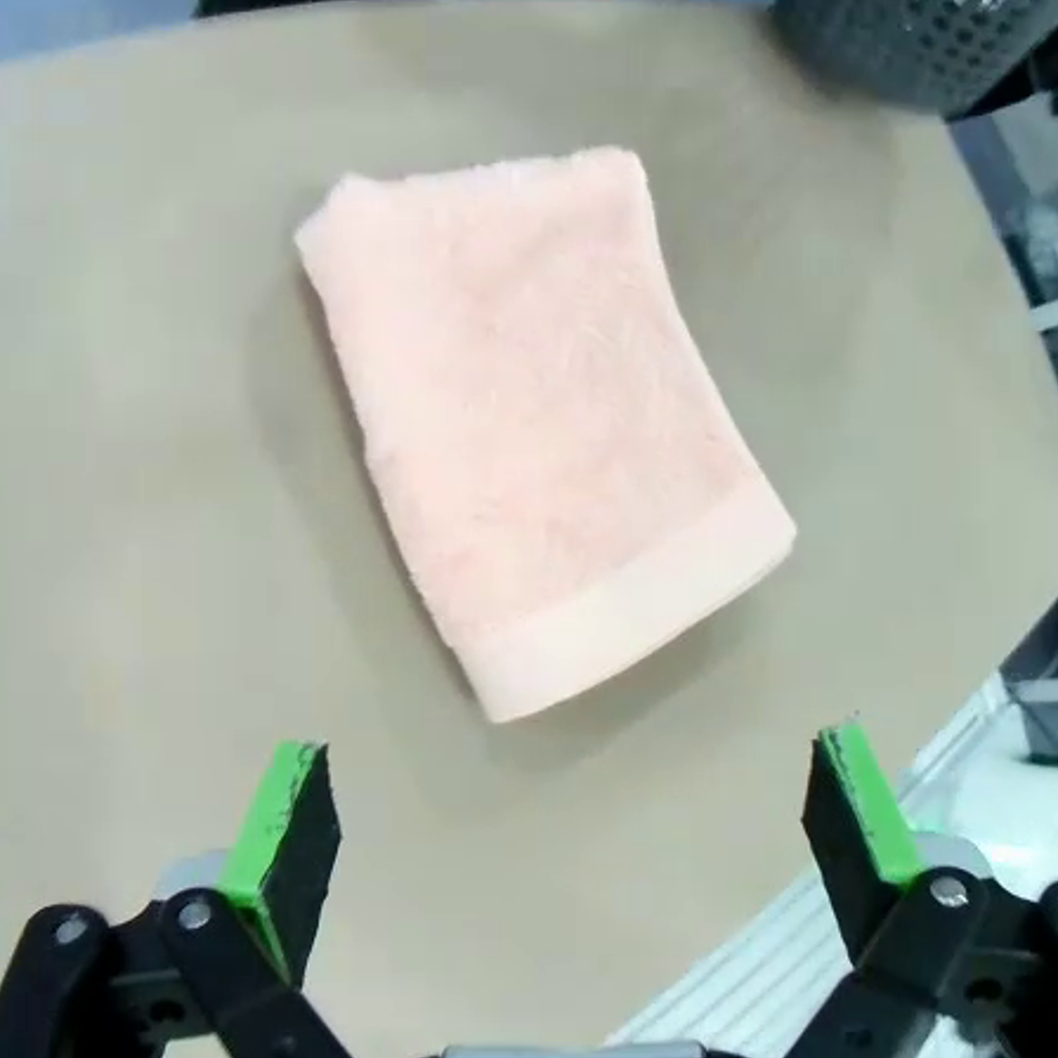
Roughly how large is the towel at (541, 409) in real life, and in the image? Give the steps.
Physical size ≈ 24.2 cm
Endpoints: (441, 173), (646, 655)
Apparent size = √((646 - 441)² + (655 - 173)²) = 524 px
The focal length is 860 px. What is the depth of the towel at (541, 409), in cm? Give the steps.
Depth = focal length × physical size / apparent size = 860 × 24.2 / 524 = 39.7 cm
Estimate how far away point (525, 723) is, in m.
0.413
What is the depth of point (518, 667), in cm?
36.0
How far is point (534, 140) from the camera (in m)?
0.481
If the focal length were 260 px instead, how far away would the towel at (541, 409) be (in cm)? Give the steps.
Depth = focal length × physical size / apparent size = 260 × 24.2 / 524 = 12.0 cm
